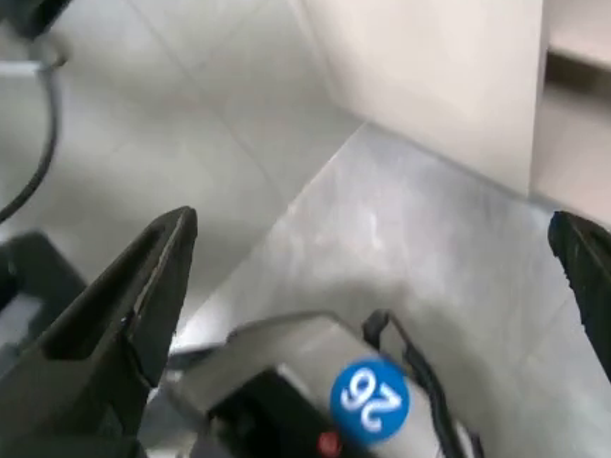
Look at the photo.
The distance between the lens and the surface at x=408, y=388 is 55 centimetres.
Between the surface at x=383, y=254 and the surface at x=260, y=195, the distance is 26 centimetres.
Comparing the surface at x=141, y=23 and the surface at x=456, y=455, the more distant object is the surface at x=141, y=23.
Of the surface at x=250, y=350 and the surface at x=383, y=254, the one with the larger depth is the surface at x=383, y=254.
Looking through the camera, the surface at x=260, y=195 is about 89 centimetres away.
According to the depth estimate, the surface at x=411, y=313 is 78 centimetres from the camera.
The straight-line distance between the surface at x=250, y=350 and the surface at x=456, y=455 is 28 centimetres.
